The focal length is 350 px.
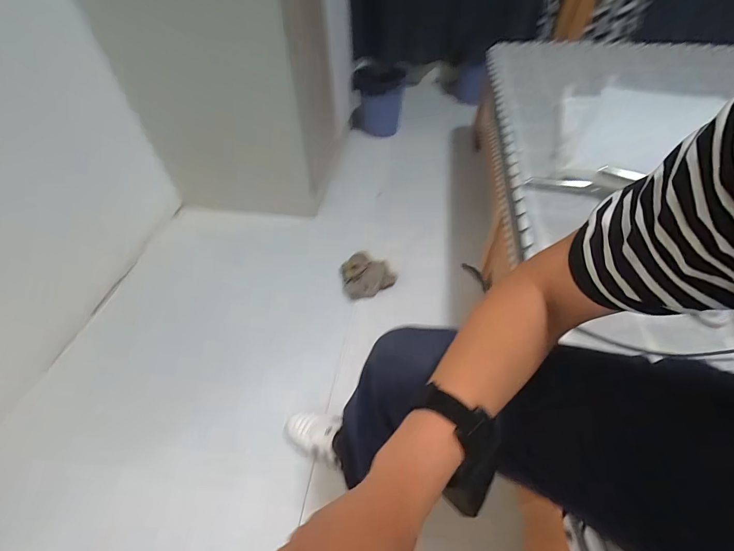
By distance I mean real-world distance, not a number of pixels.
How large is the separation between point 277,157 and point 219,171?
34.7 centimetres

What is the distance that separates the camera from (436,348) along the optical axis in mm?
432

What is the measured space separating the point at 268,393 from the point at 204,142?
1.16 metres

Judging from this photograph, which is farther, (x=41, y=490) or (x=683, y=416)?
(x=41, y=490)

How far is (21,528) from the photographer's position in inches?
35.49

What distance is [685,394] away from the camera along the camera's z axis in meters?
0.36

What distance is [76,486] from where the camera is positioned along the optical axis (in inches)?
39.91

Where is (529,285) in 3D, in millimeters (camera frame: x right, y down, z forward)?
(142, 9, 304)

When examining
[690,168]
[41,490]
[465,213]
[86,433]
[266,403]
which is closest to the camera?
[690,168]

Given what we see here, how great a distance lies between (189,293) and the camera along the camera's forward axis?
144.2 centimetres

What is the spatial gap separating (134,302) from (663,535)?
1471 mm

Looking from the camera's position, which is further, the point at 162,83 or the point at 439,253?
the point at 439,253

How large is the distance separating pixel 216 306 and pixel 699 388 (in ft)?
5.19

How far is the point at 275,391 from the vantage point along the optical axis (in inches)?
66.13

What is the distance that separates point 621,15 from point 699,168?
7.922ft

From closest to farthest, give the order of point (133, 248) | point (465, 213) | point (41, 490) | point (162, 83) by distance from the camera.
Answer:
point (41, 490), point (162, 83), point (465, 213), point (133, 248)

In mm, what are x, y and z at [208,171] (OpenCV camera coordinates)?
(-739, -485, 1634)

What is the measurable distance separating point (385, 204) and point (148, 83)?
3.527ft

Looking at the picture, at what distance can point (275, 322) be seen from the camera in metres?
1.75

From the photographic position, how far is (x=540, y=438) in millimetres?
398

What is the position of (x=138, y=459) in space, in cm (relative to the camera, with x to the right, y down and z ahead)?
(-74.8, 60.2, 114.4)

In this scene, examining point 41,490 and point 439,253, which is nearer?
point 41,490

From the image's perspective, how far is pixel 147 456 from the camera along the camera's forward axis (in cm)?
117.9
